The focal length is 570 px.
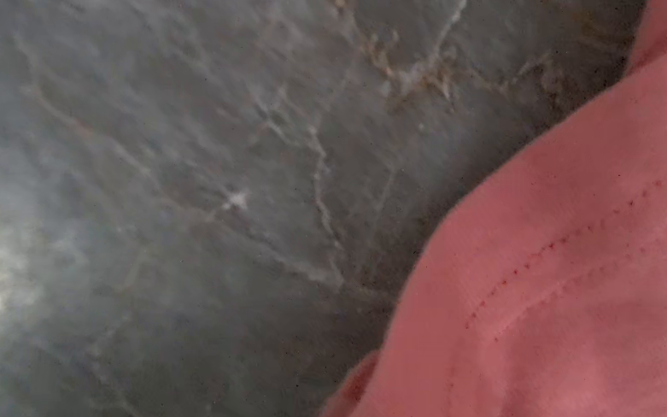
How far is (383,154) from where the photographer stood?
0.077m

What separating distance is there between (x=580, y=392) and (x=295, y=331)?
4.6cm

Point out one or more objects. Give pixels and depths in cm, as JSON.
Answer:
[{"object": "dark floor", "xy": [7, 150], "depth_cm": 7.1}]

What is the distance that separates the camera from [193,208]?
7.5 cm

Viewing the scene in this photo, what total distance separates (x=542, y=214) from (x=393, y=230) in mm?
22

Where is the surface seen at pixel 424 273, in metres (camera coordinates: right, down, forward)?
(0.014, 0.009, 0.082)

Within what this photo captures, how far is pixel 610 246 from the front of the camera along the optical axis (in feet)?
0.263

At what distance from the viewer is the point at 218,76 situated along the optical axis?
7.2cm

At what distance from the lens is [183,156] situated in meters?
0.074

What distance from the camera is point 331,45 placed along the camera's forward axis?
0.073 metres

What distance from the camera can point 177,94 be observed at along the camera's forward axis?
0.072 m

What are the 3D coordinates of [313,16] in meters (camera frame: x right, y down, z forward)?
(-0.002, -0.022, 0.072)

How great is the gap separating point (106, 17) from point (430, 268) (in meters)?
0.048

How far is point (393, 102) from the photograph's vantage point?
0.076 meters
